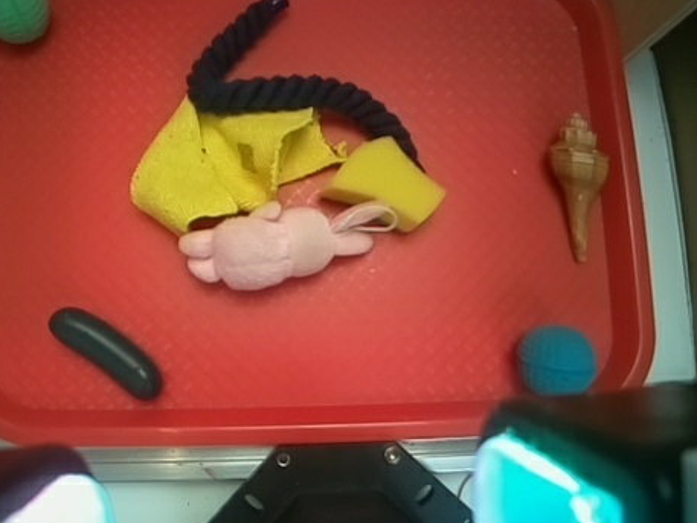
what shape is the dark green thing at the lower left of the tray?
It's elongated with rounded ends, like a slightly curved sausage.
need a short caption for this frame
Assorted small objects on a tray
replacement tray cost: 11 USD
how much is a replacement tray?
A replacement tray costs 11 USD.
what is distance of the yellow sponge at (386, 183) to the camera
It's roughly 27.4 cm from the lens.
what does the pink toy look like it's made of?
soft plush fabric
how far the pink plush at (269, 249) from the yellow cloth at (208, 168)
About 6.4 cm.
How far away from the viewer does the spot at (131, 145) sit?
The depth is 29.2 cm.
